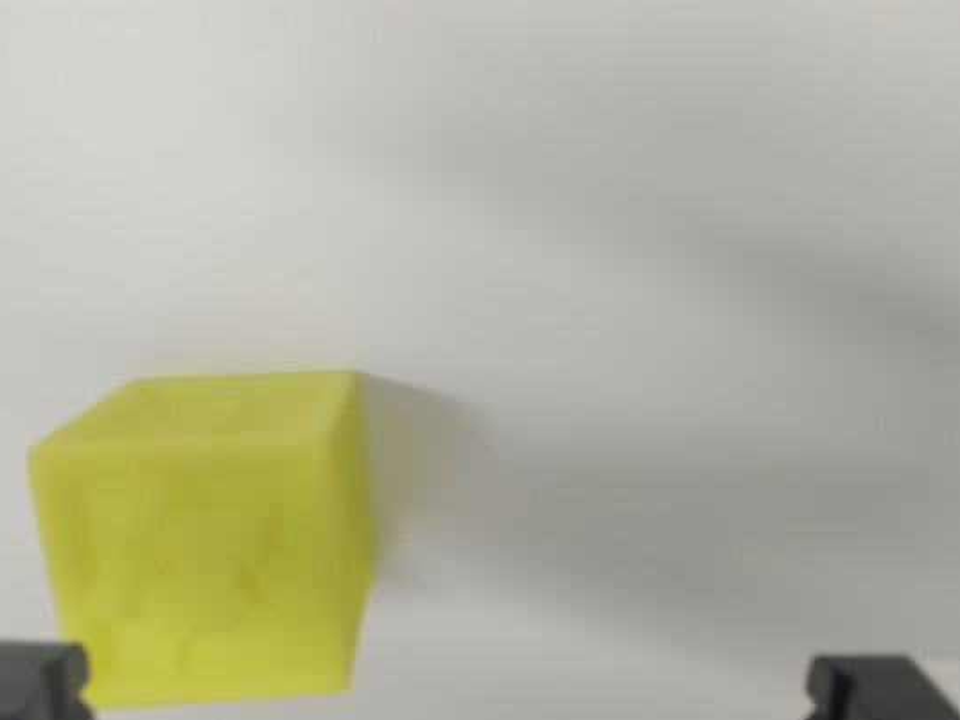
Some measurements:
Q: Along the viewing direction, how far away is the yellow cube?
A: Approx. 0.174 m
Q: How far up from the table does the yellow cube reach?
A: Approx. 0.054 m
